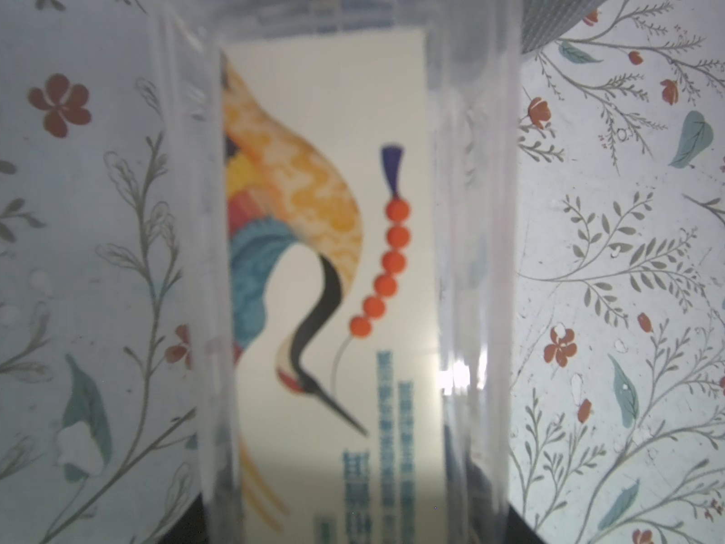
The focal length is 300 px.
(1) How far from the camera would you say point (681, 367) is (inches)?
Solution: 5.9 inches
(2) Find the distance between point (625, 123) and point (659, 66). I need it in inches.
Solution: 1.4 inches
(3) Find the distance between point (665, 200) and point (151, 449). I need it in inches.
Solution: 9.2 inches
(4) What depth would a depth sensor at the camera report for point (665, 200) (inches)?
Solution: 5.9 inches
